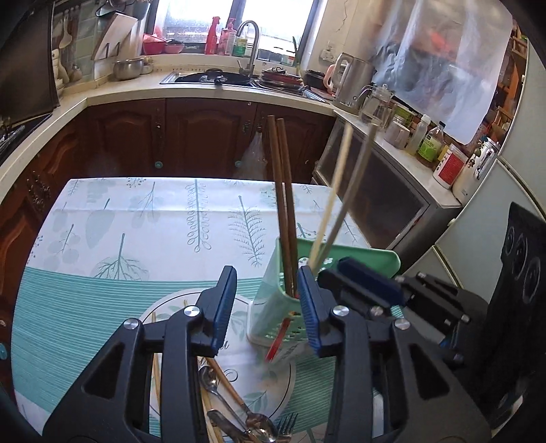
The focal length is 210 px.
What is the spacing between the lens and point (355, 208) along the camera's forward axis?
2.565 ft

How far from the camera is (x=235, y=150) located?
862 millimetres

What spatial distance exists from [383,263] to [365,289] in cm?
9.0

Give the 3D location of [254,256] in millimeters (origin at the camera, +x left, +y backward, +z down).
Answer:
(23, -331, 62)

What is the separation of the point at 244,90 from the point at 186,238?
633 millimetres

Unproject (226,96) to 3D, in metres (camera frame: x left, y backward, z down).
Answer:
(0.159, -0.677, -0.449)

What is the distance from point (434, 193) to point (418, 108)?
1.866ft

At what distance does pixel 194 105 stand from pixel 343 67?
2.473 ft

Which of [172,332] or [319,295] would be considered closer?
[172,332]

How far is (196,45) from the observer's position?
0.854 m

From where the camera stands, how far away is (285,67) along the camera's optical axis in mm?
1099

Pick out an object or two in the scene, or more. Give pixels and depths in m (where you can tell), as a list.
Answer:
- holder (273, 299)
- plate (239, 375): 0.194 m
- spoon (262, 423)
- tablecloth (137, 221): 0.309 m

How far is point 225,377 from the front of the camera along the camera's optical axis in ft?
0.613

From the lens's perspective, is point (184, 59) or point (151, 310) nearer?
point (151, 310)

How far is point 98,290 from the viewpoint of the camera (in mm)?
208

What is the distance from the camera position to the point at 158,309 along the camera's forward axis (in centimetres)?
22.6

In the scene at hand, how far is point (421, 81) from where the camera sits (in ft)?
2.205

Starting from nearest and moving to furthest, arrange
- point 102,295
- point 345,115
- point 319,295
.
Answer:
point 319,295 < point 102,295 < point 345,115
